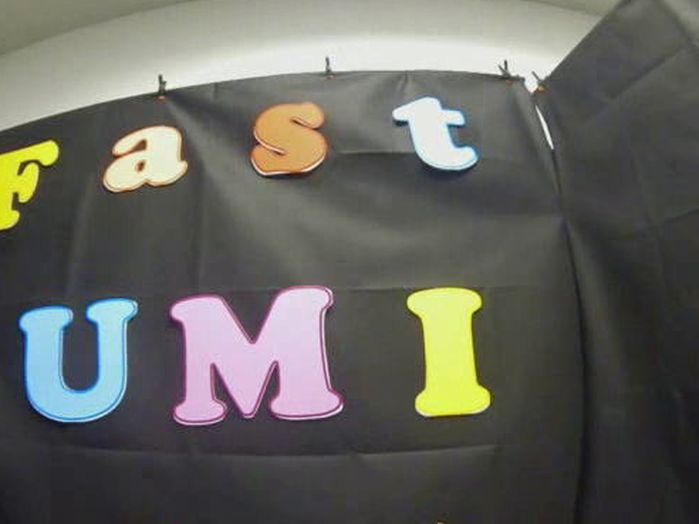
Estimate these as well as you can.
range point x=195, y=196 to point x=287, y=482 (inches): 30.7
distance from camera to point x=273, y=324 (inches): 36.9
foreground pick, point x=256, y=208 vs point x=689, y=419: point x=689, y=419
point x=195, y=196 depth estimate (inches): 42.9
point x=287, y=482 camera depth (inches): 30.9
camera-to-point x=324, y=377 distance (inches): 35.0
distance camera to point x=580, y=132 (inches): 43.1
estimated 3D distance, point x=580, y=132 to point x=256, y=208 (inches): 34.2
